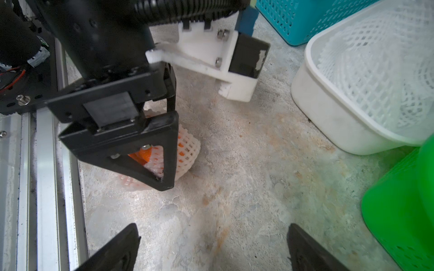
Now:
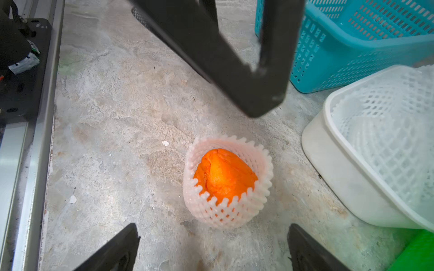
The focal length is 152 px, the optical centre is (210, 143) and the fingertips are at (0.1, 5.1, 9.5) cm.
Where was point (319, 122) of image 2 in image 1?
[302, 67]
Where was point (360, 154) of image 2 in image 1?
[340, 89]
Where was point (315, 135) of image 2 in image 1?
[301, 81]
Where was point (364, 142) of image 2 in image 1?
[343, 76]
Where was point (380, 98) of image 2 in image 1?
[365, 33]
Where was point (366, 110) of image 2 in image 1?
[350, 48]
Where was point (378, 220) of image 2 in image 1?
[361, 148]
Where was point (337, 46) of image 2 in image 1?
out of view
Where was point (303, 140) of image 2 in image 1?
[292, 90]
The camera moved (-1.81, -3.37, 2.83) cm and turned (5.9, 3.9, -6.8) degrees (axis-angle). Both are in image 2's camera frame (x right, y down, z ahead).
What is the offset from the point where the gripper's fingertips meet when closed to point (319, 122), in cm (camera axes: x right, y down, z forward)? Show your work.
Match in image 1: (302, 67)
Lens distortion: small
Corrected for the turn = (302, 67) rotated by (-5.9, -3.9, 6.8) degrees = (292, 98)
Shift in x = 292 - 319 = -27 px
Pixels from centre = 292 - 210 = 82 px
Depth = (focal length · move right - pixels from centre · move ahead) / shift = (152 · (-1.81) - 82 · 2.83) / (-27) = (-275.12 - 232.06) / (-27) = -507.18 / (-27) = 18.8 cm
Right of the camera = (x - centre x) · depth / focal length = (319 - 210) · 18.8 / 152 = 13.5 cm
Down from the camera = (y - centre y) · depth / focal length = (122 - 143) · 18.8 / 152 = -2.6 cm
From the fingertips = (right, down, depth) - fingertips = (13.5, -2.6, 18.8) - (0.1, 5.1, 9.5) = (13.4, -7.7, 9.3) cm
Would the fingertips close on that exact spot? no
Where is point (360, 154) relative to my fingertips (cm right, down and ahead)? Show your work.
Match in image 1: (340, 89)
Lens distortion: small
Corrected for the turn = (340, 89) rotated by (-5.9, -3.9, 6.8) degrees = (324, 122)
Shift in x = 324 - 360 = -36 px
Pixels from centre = 324 - 210 = 114 px
Depth = (focal length · move right - pixels from centre · move ahead) / shift = (152 · (-1.81) - 114 · 2.83) / (-36) = (-275.12 - 322.62) / (-36) = -597.74 / (-36) = 16.6 cm
Right of the camera = (x - centre x) · depth / focal length = (360 - 210) · 16.6 / 152 = 16.4 cm
Down from the camera = (y - centre y) · depth / focal length = (154 - 143) · 16.6 / 152 = 1.2 cm
From the fingertips = (right, down, depth) - fingertips = (16.4, 1.2, 16.6) - (0.1, 5.1, 9.5) = (16.3, -3.9, 7.1) cm
Would the fingertips close on that exact spot? no
